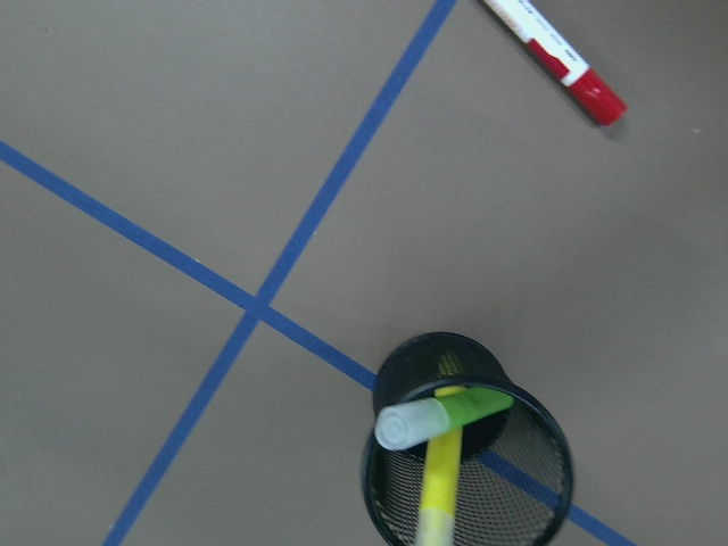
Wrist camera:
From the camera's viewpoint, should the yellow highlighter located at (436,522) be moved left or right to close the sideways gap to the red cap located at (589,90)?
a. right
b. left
a
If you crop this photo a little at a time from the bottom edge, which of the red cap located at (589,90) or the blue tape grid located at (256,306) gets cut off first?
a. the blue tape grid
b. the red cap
a
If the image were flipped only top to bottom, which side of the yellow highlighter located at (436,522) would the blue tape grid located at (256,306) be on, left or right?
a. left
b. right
a
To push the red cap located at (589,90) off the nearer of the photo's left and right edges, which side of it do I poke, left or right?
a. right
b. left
b
